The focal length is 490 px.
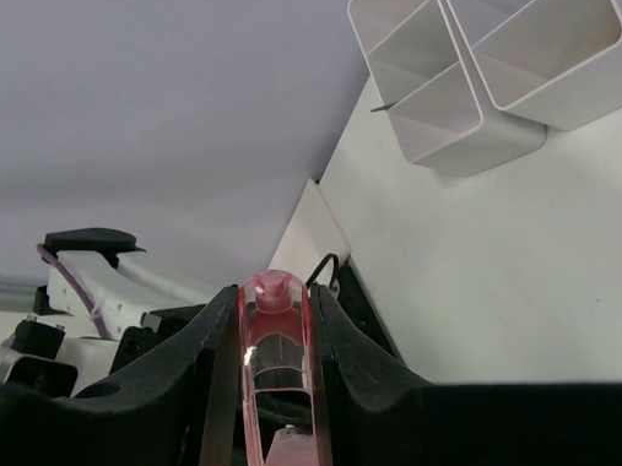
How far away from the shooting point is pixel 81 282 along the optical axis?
1.571 ft

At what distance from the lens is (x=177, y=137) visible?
0.673 metres

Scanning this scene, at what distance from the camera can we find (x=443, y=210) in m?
0.488

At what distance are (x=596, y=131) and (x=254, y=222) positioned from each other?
548mm

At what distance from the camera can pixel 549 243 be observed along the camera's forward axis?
37.7 cm

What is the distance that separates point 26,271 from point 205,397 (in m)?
0.800

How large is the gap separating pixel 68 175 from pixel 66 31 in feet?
0.657

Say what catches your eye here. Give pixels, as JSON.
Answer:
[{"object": "clear pink cap", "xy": [274, 357]}]

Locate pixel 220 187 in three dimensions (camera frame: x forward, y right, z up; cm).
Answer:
(74.5, -14.0, 7.1)

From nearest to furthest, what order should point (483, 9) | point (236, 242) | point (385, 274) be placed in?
point (483, 9), point (385, 274), point (236, 242)

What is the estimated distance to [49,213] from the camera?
69.2cm

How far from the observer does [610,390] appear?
0.034 meters

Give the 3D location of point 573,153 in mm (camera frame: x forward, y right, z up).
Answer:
(369, 197, 60)

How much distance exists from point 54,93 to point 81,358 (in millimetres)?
448

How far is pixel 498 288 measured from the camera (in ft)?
1.357

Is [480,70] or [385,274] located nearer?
[480,70]

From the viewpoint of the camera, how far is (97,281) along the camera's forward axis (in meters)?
0.469

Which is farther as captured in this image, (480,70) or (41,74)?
(41,74)
